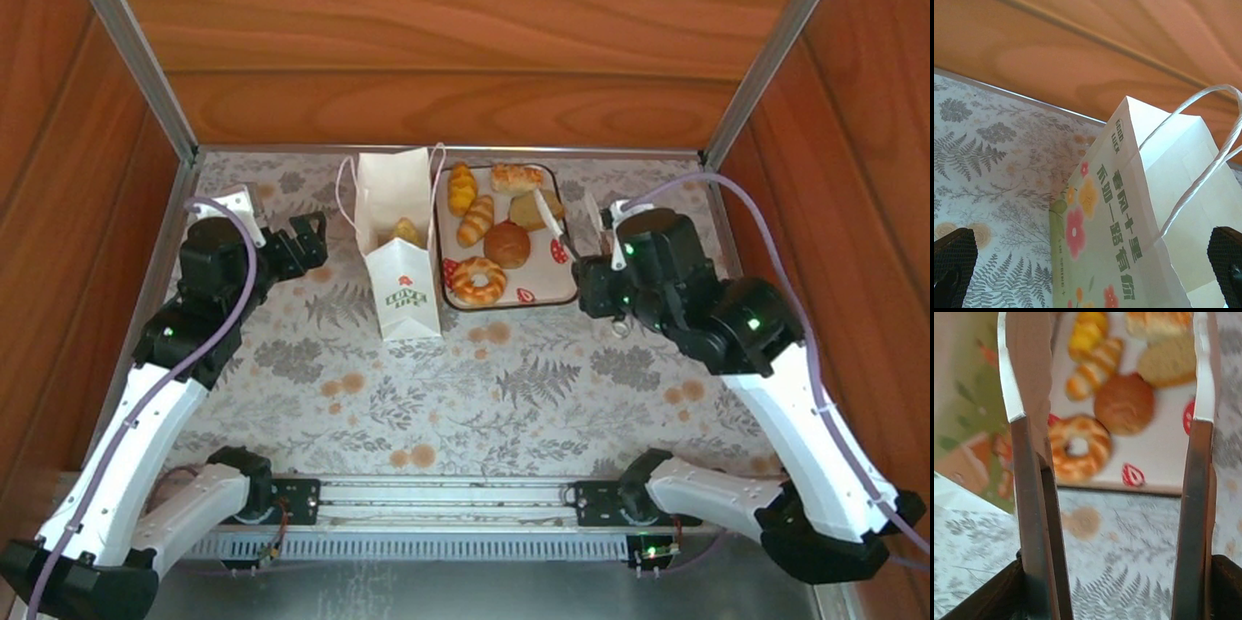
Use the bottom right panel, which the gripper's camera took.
estimated width of the bread at x=1126, y=401: 0.09 metres
the bread at x=1126, y=401 depth: 0.45 metres
